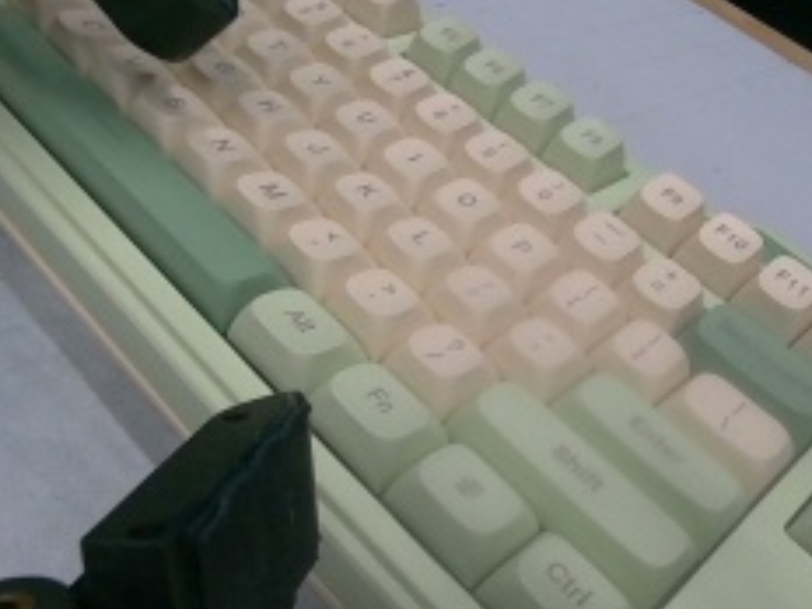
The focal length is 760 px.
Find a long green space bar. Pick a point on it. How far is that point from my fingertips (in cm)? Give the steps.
Where the fingertips would meet: pixel (580, 460), depth ≈ 11.2 cm
Long green space bar: pixel (110, 183), depth ≈ 15.9 cm
Ahead = object depth − fingertip depth = 15.9 − 11.2 = 4.7 cm
Right of the fingertips ≈ -9.5 cm
Down from the fingertips ≈ -5.6 cm
Straight-line distance = √(ahead² + right² + down²) = √(4.7² + (-9.5)² + (-5.6)²) = 12.0 cm
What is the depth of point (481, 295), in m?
0.162
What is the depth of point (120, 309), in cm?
14.9
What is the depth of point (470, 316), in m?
0.159
